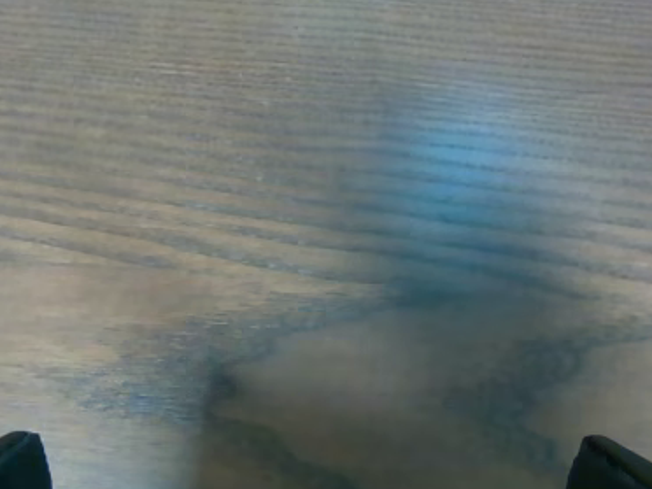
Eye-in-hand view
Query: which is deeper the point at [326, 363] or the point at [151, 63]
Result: point at [151, 63]
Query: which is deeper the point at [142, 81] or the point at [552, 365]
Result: point at [142, 81]
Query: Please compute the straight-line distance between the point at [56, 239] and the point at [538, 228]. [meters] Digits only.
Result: 0.158
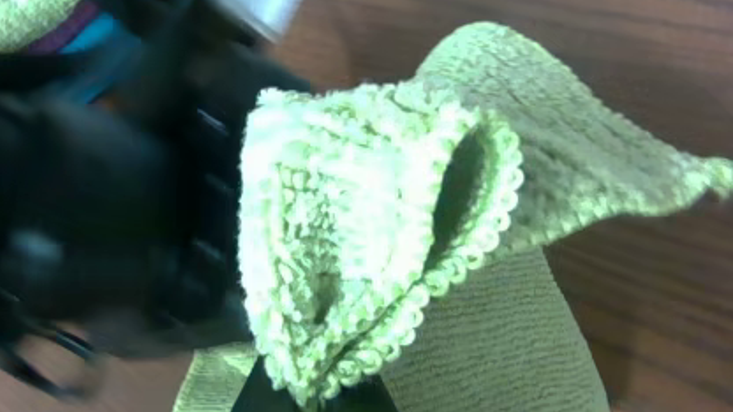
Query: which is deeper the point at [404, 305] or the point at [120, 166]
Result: point at [120, 166]
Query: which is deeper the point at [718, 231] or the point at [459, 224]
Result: point at [718, 231]
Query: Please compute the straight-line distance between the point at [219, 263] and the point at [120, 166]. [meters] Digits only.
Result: 0.031
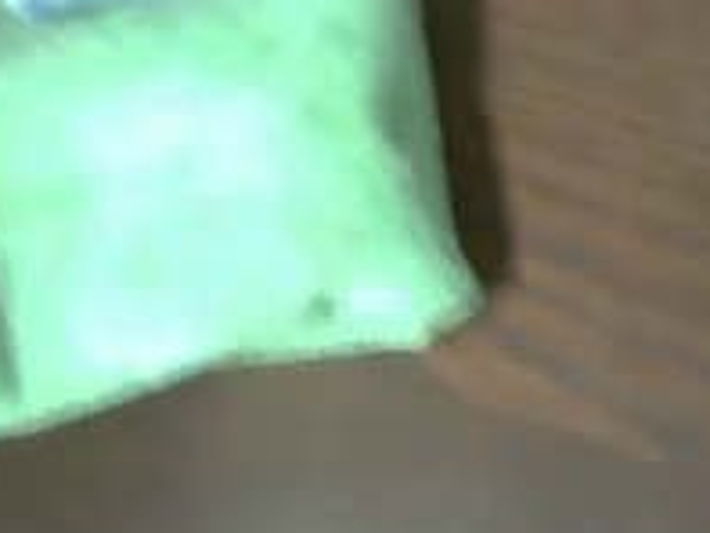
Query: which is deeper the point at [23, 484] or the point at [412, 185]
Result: point at [23, 484]
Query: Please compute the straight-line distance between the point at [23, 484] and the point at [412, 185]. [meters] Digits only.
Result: 0.145
